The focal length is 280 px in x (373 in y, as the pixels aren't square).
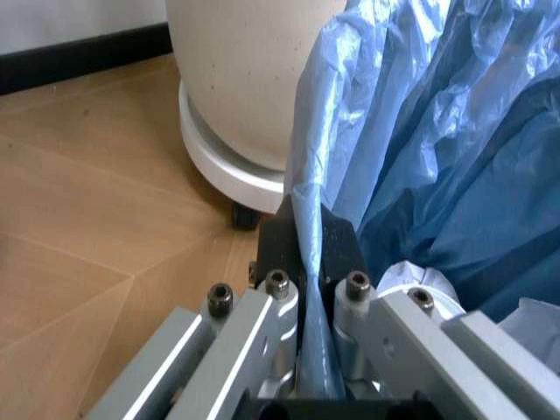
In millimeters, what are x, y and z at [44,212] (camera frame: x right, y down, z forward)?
(-408, 2, 491)

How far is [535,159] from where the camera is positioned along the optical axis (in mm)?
184

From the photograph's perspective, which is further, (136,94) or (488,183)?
(136,94)

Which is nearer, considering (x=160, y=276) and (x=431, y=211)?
(x=431, y=211)

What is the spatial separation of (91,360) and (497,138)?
503 millimetres

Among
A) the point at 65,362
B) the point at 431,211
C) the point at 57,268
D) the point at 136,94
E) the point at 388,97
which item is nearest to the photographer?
the point at 388,97

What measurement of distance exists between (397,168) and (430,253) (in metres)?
0.08

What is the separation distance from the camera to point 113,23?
64.2 centimetres

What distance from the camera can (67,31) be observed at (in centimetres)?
60.4

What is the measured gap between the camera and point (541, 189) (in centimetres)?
18.6

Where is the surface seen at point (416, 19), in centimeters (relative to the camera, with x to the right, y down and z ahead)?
(6.7, -7.0, 13.7)

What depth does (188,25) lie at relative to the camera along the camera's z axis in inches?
13.81

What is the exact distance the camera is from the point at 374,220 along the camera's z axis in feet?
0.78

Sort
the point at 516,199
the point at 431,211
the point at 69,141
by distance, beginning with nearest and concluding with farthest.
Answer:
the point at 516,199
the point at 431,211
the point at 69,141

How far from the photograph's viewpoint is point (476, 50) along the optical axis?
163 mm

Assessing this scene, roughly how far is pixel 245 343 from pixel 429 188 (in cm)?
19.2

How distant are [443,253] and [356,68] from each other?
0.18 meters

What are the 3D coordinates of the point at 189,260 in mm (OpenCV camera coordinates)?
(-154, 64, 491)

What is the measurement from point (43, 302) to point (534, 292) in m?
0.58

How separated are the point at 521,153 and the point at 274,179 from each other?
317mm

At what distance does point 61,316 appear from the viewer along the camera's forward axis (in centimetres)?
42.0

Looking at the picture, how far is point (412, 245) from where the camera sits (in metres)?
0.25

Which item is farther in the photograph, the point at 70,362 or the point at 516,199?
the point at 70,362
